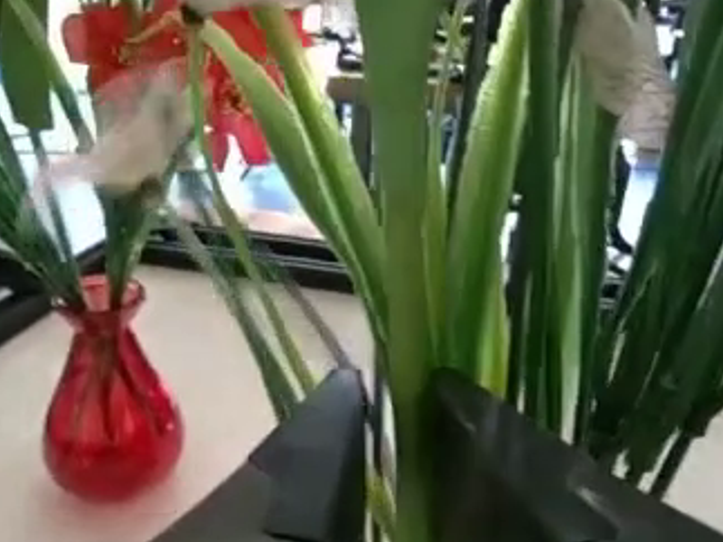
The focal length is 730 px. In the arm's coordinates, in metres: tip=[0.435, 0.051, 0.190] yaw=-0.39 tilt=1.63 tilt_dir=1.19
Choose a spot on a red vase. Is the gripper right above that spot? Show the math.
Red vase: at (113, 417)
Going straight down, the gripper lands at: (394, 404)
Gap right in the image ≈ -0.111 m
Gap up in the image ≈ 0.216 m
Image right, in the arm's axes = (cos(yaw), sin(yaw)) = (cos(-0.39), sin(-0.39)) = (0.925, -0.380)
Image up, in the arm's axes = (-sin(yaw), cos(yaw)) = (0.380, 0.925)
Move = gap right · image right + gap up · image up = -0.111 · (0.925, -0.380) + 0.216 · (0.380, 0.925) = (-0.021, 0.242) m
New position = tip + move = (0.435, 0.051) + (-0.021, 0.242) = (0.414, 0.293) m
Distance to move = √((-0.021)² + 0.242²) = 0.243 m
Lined up (within 0.02 m)? 0.243 ≥ 0.02, so no
